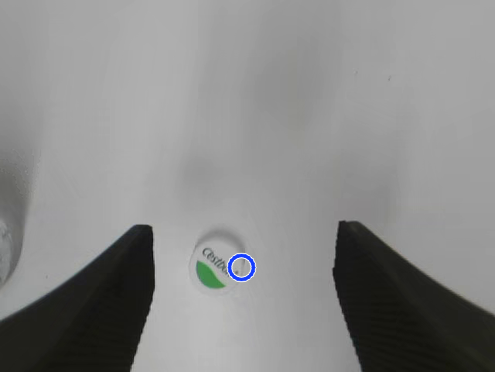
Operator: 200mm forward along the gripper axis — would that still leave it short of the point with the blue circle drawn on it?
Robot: No
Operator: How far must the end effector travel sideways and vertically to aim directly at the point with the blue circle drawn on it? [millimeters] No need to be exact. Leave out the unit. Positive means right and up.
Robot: -1, -67
